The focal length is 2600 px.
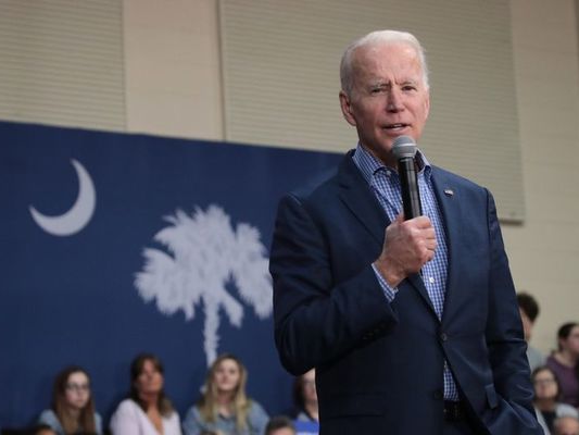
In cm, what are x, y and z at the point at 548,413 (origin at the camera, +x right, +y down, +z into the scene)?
(169, 128, 1702)

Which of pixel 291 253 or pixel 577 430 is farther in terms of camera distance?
pixel 577 430

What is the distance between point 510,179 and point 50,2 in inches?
217

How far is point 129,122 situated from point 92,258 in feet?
8.44

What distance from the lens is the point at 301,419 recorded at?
16.2 metres

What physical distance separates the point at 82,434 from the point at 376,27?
23.8ft

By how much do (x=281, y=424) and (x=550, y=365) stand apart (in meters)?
4.40

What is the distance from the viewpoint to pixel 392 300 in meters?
4.92

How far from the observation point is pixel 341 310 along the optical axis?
15.8 ft

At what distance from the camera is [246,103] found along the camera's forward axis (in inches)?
782

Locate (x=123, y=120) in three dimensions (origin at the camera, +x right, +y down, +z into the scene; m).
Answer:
(-1.20, -0.70, 18.78)

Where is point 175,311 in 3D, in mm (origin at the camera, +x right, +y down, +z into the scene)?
(-747, 616, 17029)

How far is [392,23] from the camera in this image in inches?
848

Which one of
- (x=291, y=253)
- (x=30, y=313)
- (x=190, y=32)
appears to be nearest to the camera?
(x=291, y=253)

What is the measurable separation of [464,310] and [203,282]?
1233 centimetres

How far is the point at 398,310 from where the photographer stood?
4973mm

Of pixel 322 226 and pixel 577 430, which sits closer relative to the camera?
pixel 322 226

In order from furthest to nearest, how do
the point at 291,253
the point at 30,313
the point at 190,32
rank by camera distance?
1. the point at 190,32
2. the point at 30,313
3. the point at 291,253

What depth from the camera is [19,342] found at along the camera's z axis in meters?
15.6

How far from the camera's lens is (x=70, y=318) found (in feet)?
52.8

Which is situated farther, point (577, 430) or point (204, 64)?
point (204, 64)

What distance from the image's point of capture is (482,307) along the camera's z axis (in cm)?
518

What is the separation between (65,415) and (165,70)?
15.3ft
